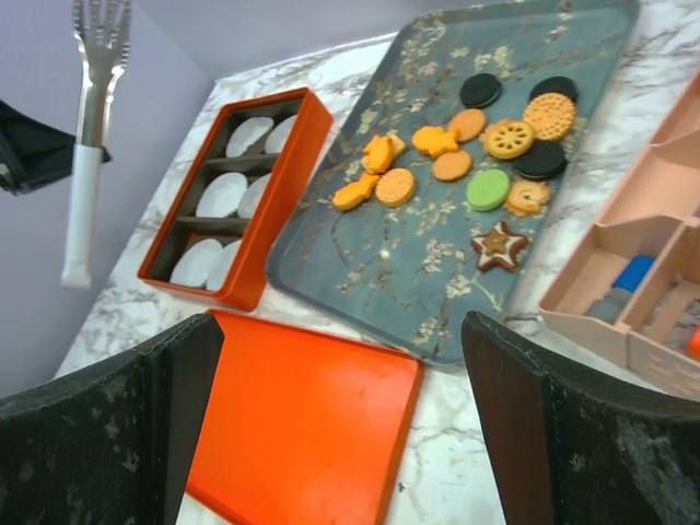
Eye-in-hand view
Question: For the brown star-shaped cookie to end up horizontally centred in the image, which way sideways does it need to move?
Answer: left

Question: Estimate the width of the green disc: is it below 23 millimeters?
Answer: no

